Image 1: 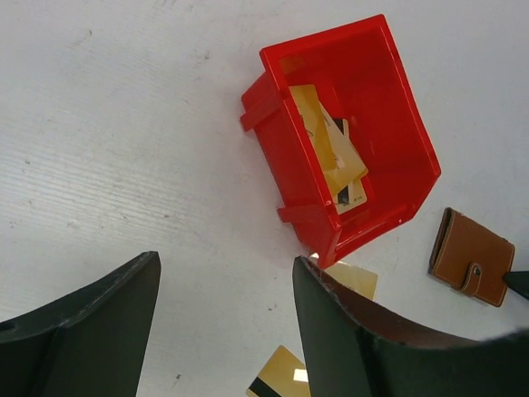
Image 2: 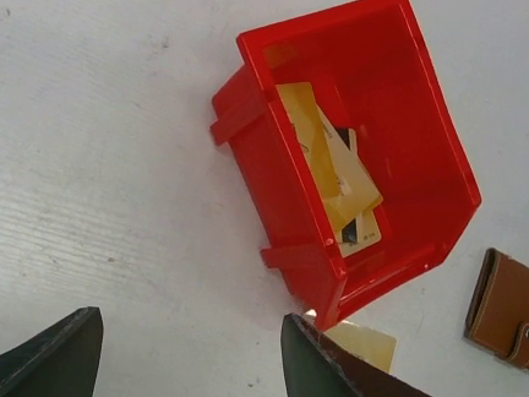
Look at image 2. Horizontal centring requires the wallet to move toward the left.
